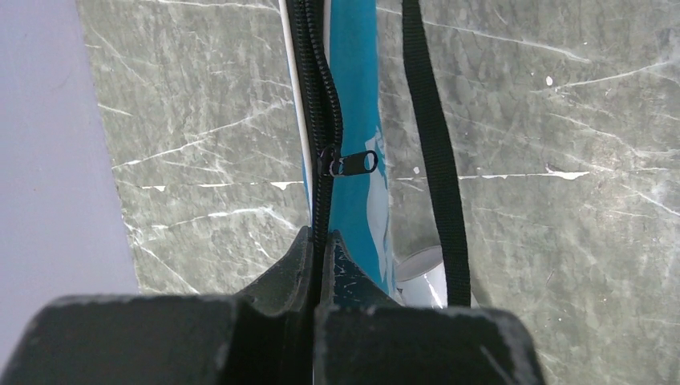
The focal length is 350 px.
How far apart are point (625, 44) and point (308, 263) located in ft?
1.107

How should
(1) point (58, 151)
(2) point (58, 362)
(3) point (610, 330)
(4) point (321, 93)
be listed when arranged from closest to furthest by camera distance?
(2) point (58, 362), (4) point (321, 93), (3) point (610, 330), (1) point (58, 151)

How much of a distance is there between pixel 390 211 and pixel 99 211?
422mm

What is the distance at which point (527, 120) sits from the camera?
31.9 cm

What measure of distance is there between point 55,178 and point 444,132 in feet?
1.601

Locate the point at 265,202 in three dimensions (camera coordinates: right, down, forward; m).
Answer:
(-0.093, 0.010, 0.435)

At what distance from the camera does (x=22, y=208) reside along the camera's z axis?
1.357ft

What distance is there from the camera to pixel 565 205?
324 millimetres

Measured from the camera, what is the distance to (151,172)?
48.8 centimetres

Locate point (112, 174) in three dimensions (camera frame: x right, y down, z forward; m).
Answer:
(-0.340, -0.030, 0.515)

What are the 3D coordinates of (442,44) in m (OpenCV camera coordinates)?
(0.099, -0.143, 0.329)

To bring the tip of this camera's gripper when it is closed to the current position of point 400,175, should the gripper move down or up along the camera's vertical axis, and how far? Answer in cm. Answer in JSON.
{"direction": "up", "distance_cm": 3.8}

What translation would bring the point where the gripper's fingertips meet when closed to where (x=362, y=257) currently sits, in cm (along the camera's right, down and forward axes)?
(1.7, 1.3, 2.2)

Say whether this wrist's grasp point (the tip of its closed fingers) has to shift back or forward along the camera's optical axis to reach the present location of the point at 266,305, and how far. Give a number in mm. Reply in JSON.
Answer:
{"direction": "back", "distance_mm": 77}

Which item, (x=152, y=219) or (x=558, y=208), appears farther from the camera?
(x=152, y=219)

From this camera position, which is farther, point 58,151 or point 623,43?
point 58,151

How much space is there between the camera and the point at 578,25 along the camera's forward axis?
11.44 inches

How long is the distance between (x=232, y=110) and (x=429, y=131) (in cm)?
23.5

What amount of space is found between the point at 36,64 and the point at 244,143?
0.924ft

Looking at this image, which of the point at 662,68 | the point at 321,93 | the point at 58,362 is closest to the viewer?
the point at 58,362

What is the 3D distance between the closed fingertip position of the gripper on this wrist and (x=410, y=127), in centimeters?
23.8

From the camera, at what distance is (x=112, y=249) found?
0.517m

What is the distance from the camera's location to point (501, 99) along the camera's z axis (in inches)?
12.69

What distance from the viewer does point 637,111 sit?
11.42 inches

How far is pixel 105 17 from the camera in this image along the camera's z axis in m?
0.456

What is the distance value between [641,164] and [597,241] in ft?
0.250

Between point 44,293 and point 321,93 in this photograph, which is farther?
point 44,293
